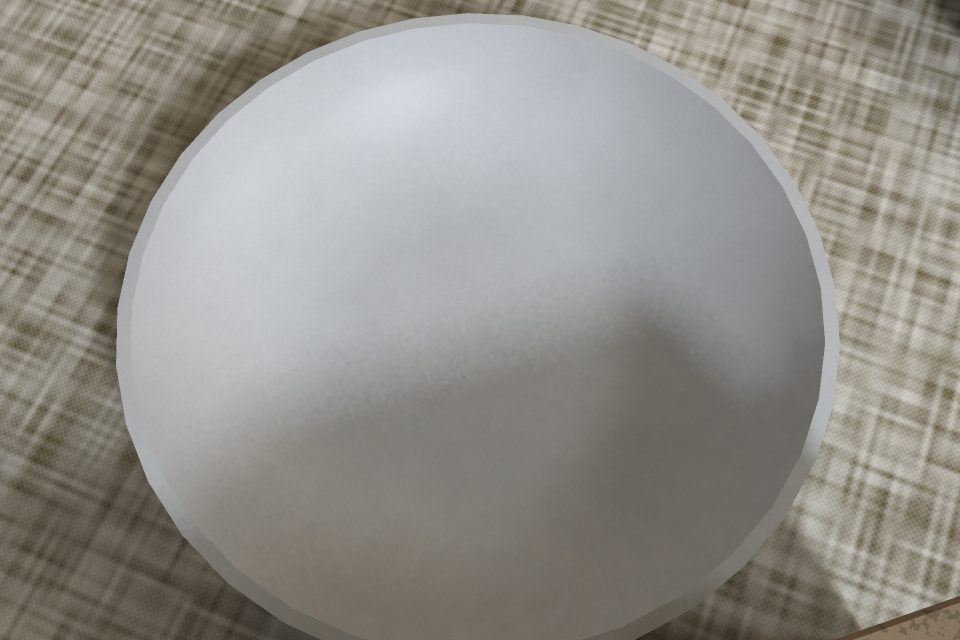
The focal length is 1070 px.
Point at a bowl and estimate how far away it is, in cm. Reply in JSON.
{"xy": [477, 337], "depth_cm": 24.8}
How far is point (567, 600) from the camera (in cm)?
21.0
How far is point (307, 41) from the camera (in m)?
0.288
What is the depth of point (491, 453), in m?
0.236
